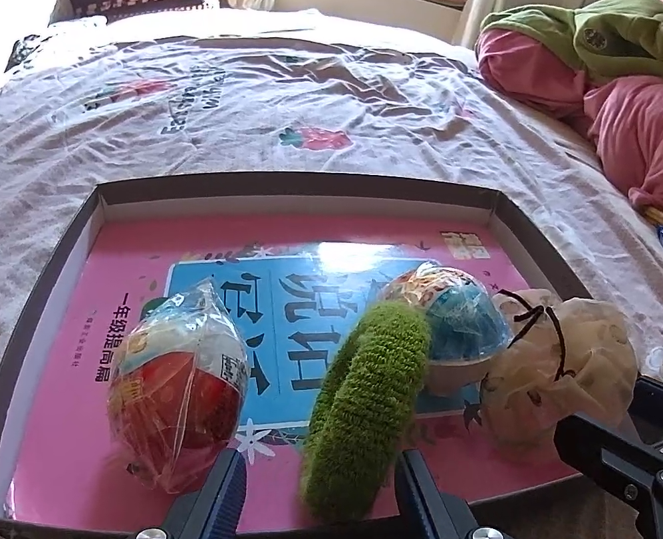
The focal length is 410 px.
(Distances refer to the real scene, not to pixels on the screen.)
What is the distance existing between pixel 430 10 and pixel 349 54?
2.284m

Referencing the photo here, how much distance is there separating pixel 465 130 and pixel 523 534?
1.553 ft

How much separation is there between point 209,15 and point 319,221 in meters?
1.228

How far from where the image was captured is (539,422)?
152mm

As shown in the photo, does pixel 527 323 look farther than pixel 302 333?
No

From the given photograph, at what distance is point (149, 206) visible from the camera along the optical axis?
0.261 metres

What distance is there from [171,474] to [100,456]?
0.053 metres

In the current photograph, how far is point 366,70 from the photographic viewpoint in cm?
62.8

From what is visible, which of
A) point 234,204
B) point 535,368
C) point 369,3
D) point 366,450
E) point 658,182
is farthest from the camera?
point 369,3

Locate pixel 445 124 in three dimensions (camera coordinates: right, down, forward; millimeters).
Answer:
(140, -188, 484)

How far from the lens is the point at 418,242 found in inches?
10.91

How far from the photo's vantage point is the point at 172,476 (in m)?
0.107

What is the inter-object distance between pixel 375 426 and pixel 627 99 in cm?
73.0

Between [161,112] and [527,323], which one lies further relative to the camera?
[161,112]

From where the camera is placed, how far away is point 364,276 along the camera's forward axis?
0.239m

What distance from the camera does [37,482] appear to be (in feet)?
0.381

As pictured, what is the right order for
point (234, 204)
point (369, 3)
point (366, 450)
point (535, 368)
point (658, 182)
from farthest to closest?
point (369, 3)
point (658, 182)
point (234, 204)
point (535, 368)
point (366, 450)

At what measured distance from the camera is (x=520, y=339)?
6.38 inches

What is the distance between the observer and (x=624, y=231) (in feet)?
1.172

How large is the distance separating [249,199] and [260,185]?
1.2cm

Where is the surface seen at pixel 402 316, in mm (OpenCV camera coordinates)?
(21, 14, 120)

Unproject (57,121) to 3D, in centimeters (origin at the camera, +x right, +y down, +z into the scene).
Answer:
(-30.8, -18.9, 37.7)

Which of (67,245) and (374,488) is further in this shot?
(67,245)
